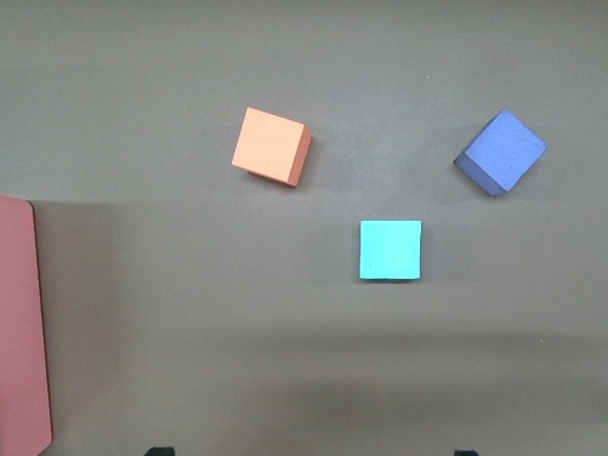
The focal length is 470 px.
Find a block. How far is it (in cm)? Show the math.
Pixel: (505, 149)
Edges: (478, 134), (522, 174)
Span in the image = √((522 − 478)² + (174 − 134)²) = 59 px
Real span ≈ 5.9 cm
Depth = focal length × real span / span in the image = 470 × 5.9 / 59 = 47.0 cm
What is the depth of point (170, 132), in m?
0.530
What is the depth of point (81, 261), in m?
0.549
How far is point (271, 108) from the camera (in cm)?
52.4
